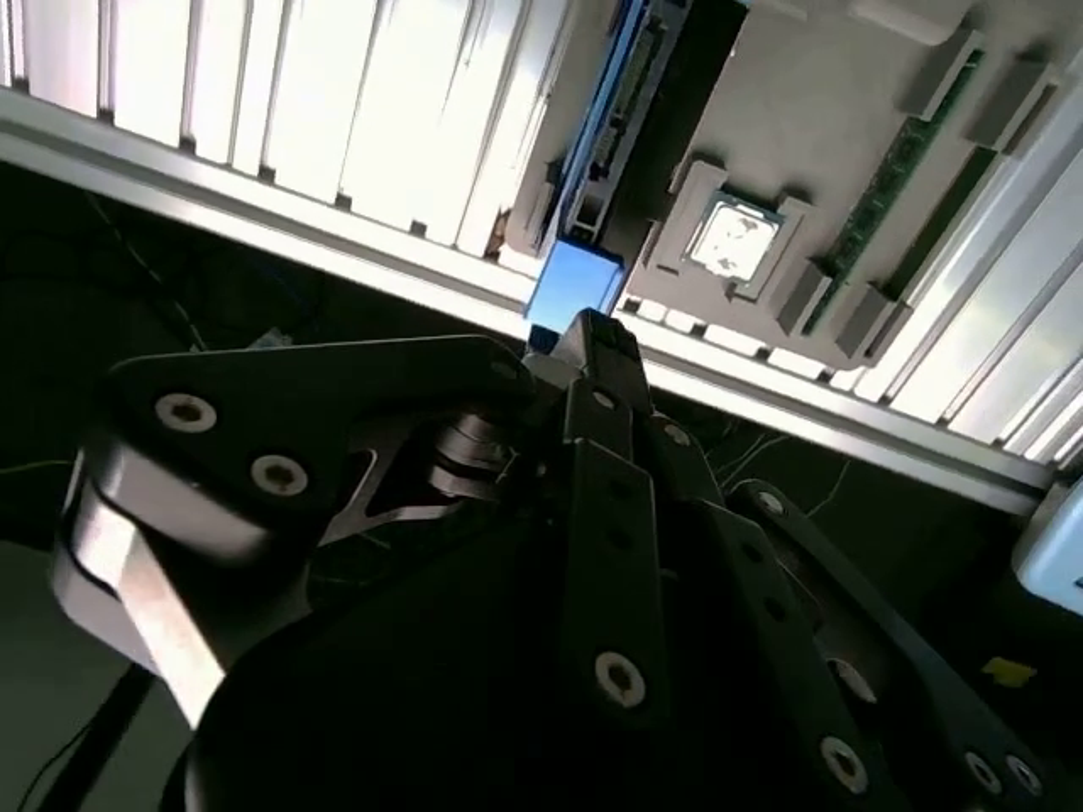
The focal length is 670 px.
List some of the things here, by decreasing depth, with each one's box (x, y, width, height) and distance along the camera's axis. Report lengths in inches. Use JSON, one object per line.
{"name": "silver CPU chip", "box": [687, 195, 95, 88], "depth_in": 12.8}
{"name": "green RAM stick", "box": [802, 49, 183, 286], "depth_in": 11.8}

